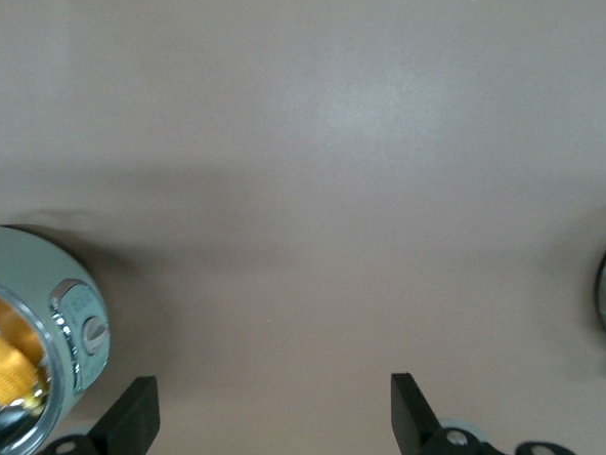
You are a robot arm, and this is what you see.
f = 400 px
**Question:** Would you say pixel (482, 90) lies more than 30 cm from where the camera is? Answer yes or no.
**Answer:** yes

**Question:** Is pixel (295, 396) at less than 120 cm from the camera? Answer yes or no.
**Answer:** yes

**Question:** the camera and pixel (1, 429) less than 34 cm apart? Answer yes or no.
**Answer:** no

**Question:** camera-to-pixel (516, 307) minus camera-to-pixel (215, 18) (cm)?
**Answer:** ~11.4 cm

**Question:** How far does the camera sit from pixel (455, 111) (cm)?
**Answer:** ~48.8 cm

**Question:** So how far away from us is pixel (358, 293) in this picture (cm)?
**Answer:** ~53.1 cm

